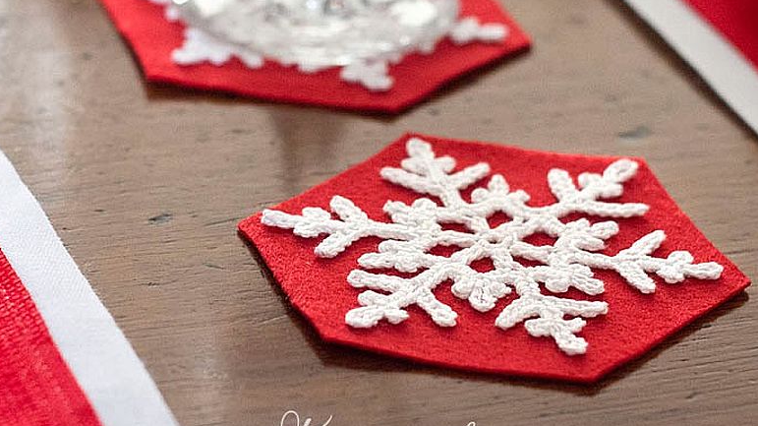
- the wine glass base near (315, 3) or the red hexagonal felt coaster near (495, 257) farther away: The wine glass base.
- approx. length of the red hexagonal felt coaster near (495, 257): 109 millimeters.
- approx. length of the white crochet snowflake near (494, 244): 100 millimeters.
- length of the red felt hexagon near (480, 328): 103 millimeters.
